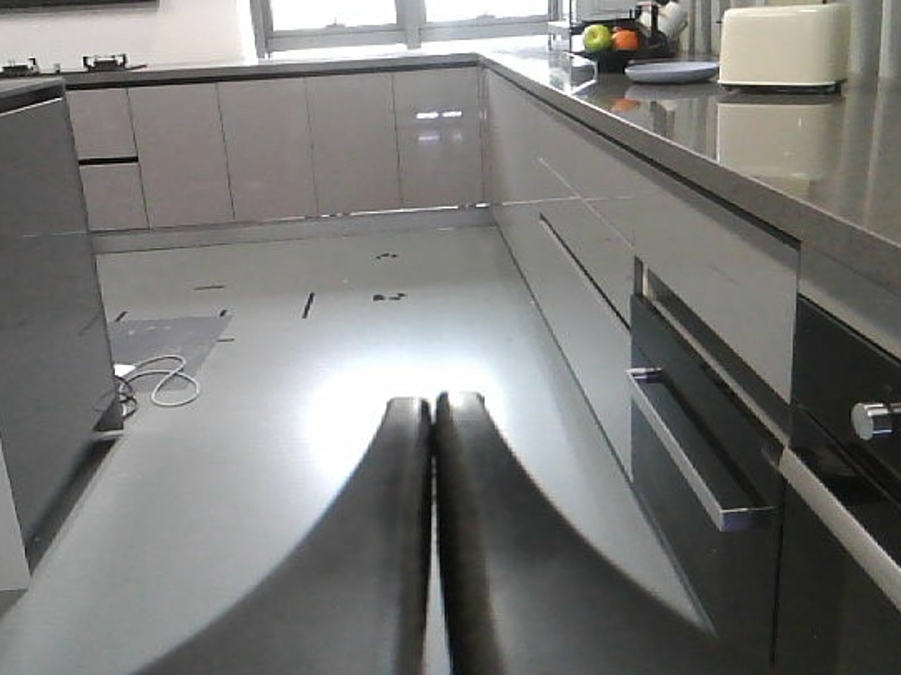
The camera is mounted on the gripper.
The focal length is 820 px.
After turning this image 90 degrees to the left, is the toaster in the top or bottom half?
top
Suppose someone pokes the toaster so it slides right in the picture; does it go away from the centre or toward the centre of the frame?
away from the centre
